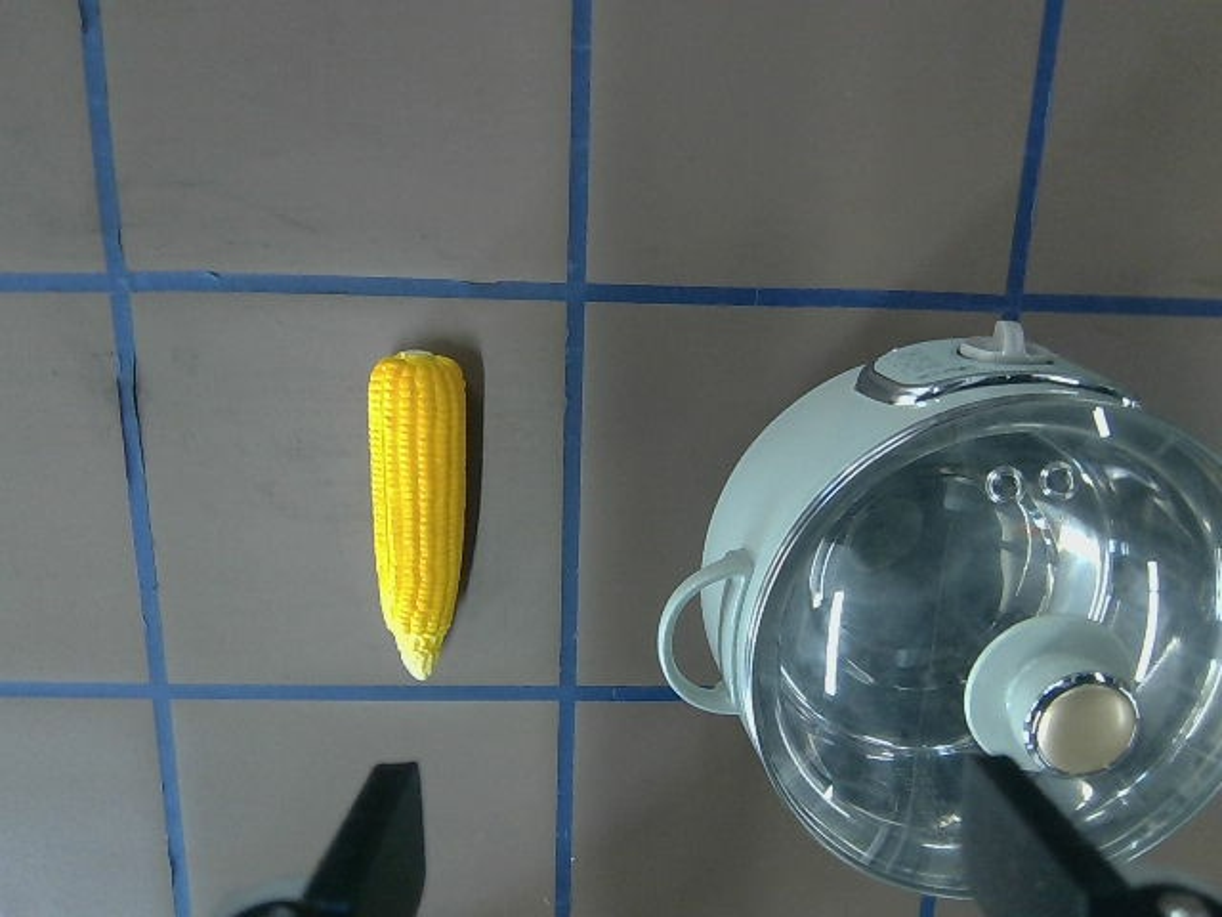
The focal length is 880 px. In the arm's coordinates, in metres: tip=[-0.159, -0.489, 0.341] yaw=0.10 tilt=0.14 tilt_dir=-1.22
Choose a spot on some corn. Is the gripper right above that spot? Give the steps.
Corn: pixel (417, 396)
Where the gripper would land: (616, 420)
Gap right in the image ≈ -0.100 m
Gap up in the image ≈ 0.023 m
Image right, in the arm's axes = (cos(yaw), sin(yaw)) = (cos(0.10), sin(0.10)) = (0.995, 0.100)
Image up, in the arm's axes = (-sin(yaw), cos(yaw)) = (-0.100, 0.995)
Move = gap right × image right + gap up × image up = -0.100 × (0.995, 0.100) + 0.023 × (-0.100, 0.995) = (-0.102, 0.013) m
Goal = tip + move = (-0.159, -0.489) + (-0.102, 0.013) = (-0.261, -0.476) m
Length of the move = √((-0.102)² + 0.013²) = 0.103 m
Lined up (within 0.02 m)? 0.103 ≥ 0.02, so no
